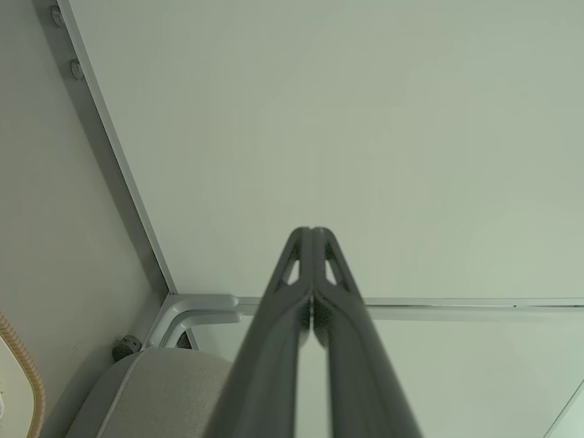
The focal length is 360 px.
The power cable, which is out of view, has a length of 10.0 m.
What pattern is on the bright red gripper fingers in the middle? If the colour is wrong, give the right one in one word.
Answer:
Grey
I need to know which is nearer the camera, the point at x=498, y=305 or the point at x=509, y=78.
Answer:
point at x=509, y=78
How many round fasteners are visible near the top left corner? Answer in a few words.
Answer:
Two fasteners
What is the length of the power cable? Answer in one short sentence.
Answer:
The power cable is 10.0 m long.
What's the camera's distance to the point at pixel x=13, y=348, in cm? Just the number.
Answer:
39.8
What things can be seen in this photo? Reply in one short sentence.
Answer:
There are gripper fingers, large pale panels with metal edging, a rounded grey object, and part of a beaded or ridged tan edge.
